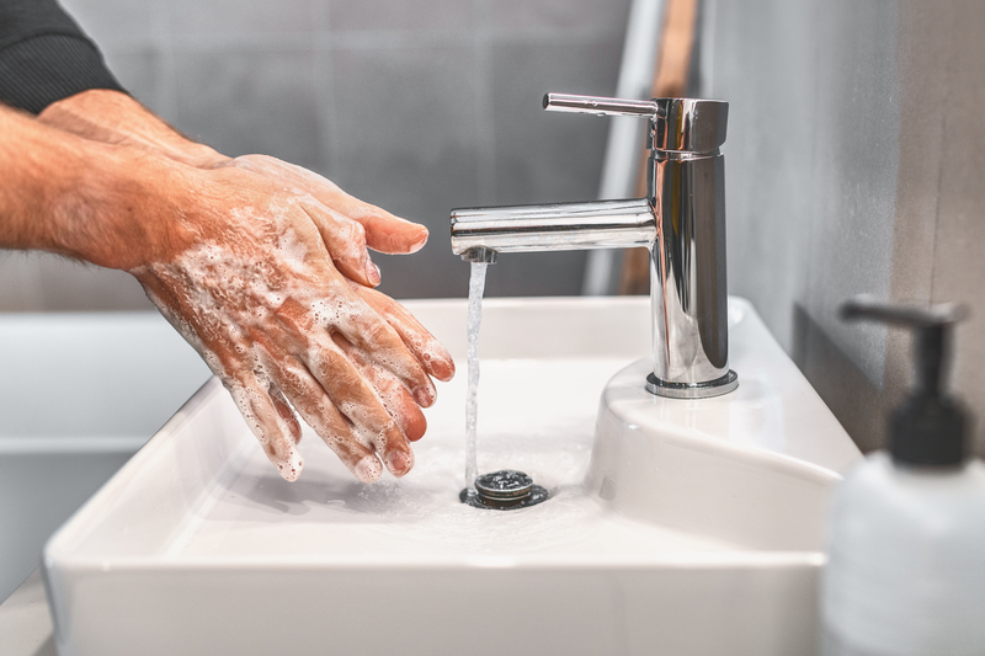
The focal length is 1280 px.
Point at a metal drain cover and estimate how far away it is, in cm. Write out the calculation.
Position in the image: (504, 491)
Endpoints: (458, 495), (546, 490)
Size in the image = √((546 − 458)² + (495 − 490)²) = 88 px
Actual size ≈ 5.5 cm
Depth = focal length × actual size ÷ size in the image = 1280 × 5.5 ÷ 88 = 80.0 cm
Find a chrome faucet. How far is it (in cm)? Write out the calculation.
Position in the image: (651, 227)
Endpoints: (555, 94), (738, 384)
Size in the image = √((738 − 555)² + (384 − 94)²) = 343 px
Actual size ≈ 20.7 cm
Depth = focal length × actual size ÷ size in the image = 1280 × 20.7 ÷ 343 = 77.2 cm
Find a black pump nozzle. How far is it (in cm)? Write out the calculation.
Position in the image: (928, 400)
Endpoints: (906, 308), (938, 465)
Size in the image = √((938 − 906)² + (465 − 308)²) = 160 px
Actual size ≈ 6.3 cm
Depth = focal length × actual size ÷ size in the image = 1280 × 6.3 ÷ 160 = 50.4 cm
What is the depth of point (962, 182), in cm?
64.4
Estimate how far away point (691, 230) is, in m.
0.774
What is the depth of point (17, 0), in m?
1.025
